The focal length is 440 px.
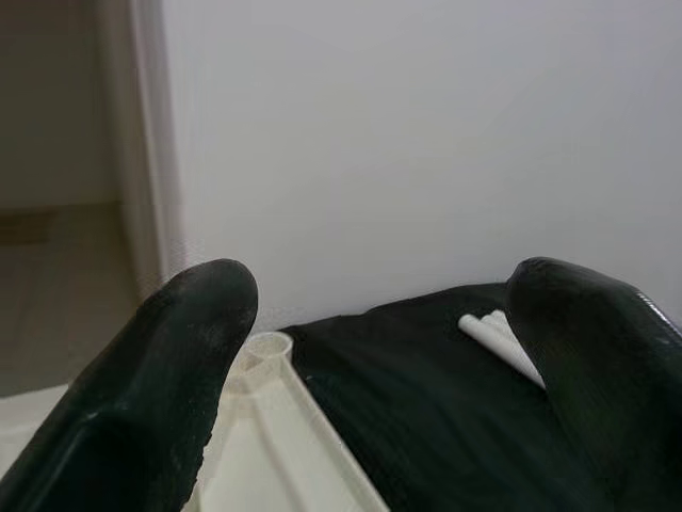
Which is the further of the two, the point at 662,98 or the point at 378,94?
the point at 662,98

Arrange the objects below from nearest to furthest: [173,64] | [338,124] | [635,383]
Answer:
[635,383], [173,64], [338,124]

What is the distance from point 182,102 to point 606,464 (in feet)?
1.53

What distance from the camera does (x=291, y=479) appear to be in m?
0.37

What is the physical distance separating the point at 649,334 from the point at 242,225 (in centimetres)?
47.7

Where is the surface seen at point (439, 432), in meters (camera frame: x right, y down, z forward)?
(0.092, 0.184, 0.429)

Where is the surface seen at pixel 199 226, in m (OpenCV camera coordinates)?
(-0.168, -0.026, 0.484)

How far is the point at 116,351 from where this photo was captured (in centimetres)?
6.2

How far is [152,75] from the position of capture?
427 mm

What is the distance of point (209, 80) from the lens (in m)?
0.44

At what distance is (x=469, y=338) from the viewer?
0.60 metres

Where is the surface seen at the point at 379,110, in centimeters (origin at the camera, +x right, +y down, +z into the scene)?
(4.1, -17.9, 55.0)

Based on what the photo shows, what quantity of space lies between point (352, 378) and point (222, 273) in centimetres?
44.0

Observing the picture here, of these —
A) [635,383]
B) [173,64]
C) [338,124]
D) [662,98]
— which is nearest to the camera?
[635,383]

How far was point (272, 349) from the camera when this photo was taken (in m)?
0.53

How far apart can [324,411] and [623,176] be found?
789 millimetres

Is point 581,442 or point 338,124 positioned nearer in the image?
point 581,442

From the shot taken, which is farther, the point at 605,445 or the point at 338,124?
the point at 338,124

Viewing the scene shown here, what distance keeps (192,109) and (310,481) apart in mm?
380

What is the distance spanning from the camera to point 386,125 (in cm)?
56.2

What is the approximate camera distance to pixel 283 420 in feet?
1.40

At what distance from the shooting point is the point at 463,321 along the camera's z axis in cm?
61.9

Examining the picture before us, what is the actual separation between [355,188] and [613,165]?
1.951ft
